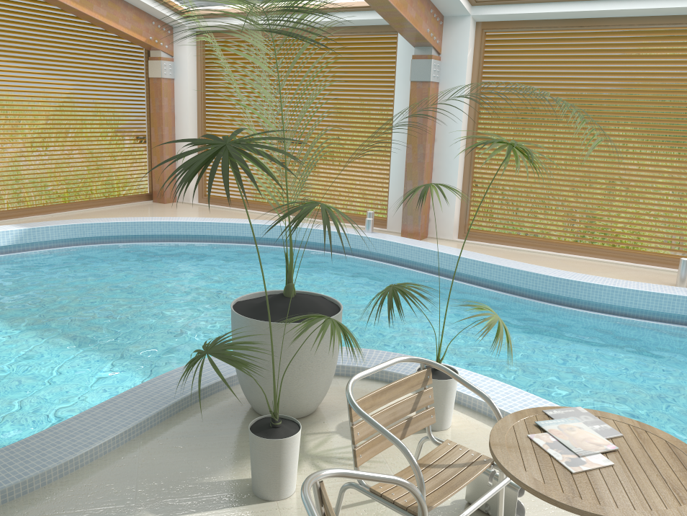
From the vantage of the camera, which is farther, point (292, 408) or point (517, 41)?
point (517, 41)

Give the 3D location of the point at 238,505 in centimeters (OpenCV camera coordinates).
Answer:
(-48, 113, 291)

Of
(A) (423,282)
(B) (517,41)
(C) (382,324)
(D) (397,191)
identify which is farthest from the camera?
(D) (397,191)

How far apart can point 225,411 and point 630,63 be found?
7.01 meters

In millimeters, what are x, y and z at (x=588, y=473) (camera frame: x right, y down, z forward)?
(759, 665, 1978)

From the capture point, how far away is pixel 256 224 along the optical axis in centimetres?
952

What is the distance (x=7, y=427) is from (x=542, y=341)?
448cm

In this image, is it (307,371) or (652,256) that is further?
(652,256)

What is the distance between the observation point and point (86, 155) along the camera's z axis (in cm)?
1572

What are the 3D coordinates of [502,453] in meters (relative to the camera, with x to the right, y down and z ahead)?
(0.51, 0.63, 2.07)

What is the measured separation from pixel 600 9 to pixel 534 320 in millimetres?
3970

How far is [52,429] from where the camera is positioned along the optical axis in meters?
3.35

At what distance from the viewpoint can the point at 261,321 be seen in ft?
11.4

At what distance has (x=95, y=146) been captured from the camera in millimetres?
15750

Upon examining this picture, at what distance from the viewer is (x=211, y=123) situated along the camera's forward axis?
11667mm

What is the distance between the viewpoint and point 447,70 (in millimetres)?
8820

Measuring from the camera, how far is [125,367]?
500 centimetres

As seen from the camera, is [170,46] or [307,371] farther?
[170,46]

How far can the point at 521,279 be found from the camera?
24.1 feet

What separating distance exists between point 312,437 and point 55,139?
14213 mm

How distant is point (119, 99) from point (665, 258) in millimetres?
9064

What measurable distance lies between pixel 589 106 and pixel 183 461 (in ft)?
23.7

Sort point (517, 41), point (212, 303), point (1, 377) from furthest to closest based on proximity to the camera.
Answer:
1. point (517, 41)
2. point (212, 303)
3. point (1, 377)
